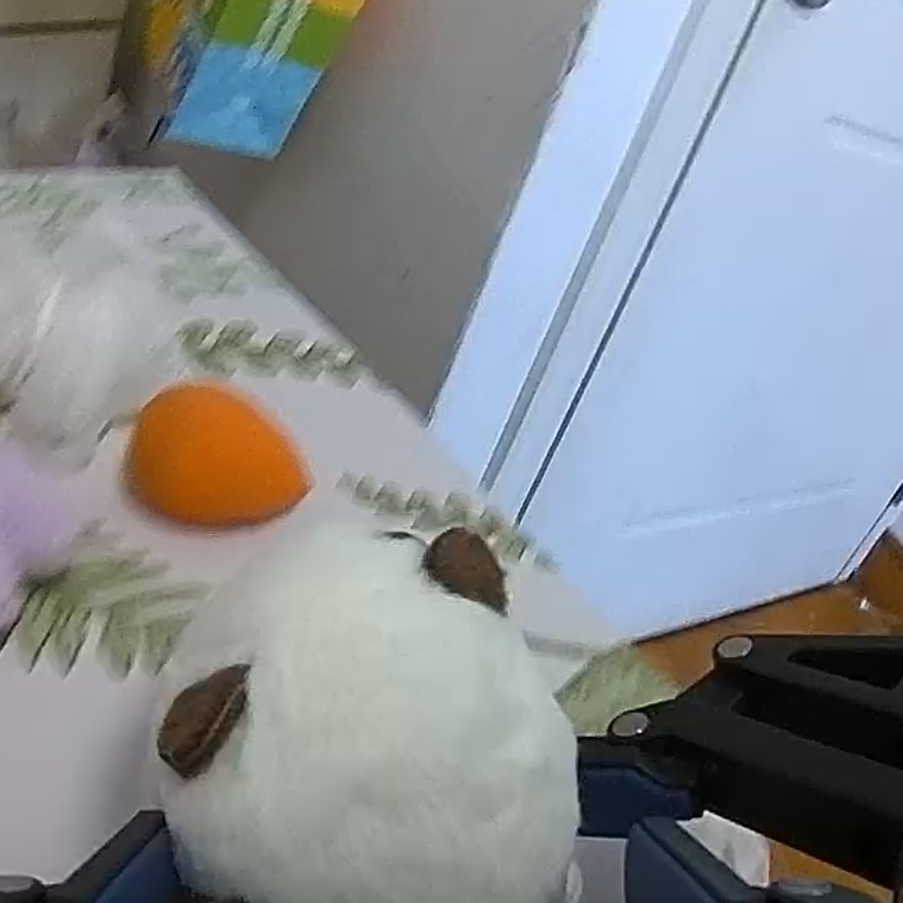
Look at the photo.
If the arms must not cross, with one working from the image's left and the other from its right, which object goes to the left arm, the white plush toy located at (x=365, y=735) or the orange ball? the orange ball
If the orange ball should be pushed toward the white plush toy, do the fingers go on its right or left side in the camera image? left
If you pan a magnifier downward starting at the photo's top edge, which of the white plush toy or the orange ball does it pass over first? the orange ball
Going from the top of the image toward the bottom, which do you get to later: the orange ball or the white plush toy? the white plush toy
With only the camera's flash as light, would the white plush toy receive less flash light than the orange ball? no
